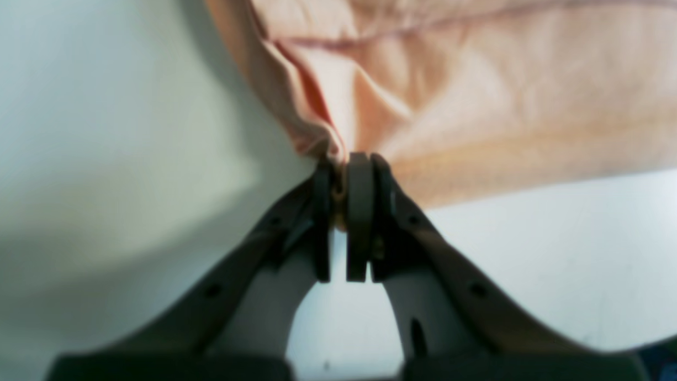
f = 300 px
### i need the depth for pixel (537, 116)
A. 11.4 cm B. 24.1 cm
A.

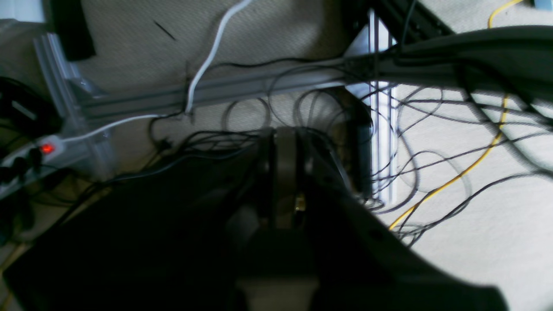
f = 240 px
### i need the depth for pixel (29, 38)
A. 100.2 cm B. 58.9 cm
B.

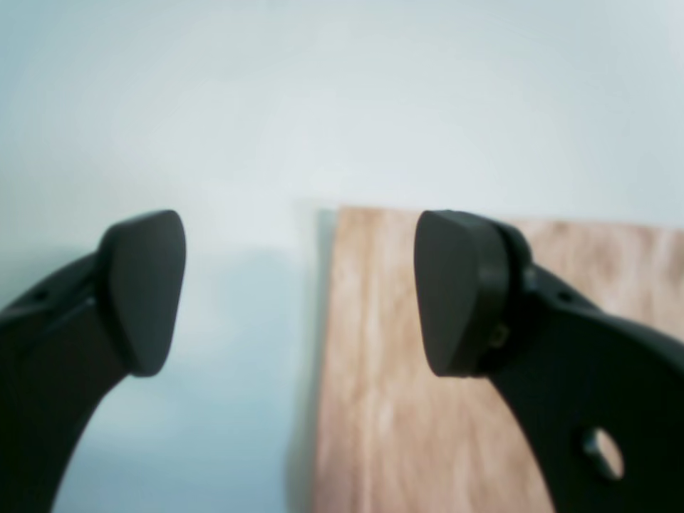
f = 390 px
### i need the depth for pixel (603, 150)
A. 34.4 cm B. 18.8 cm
B.

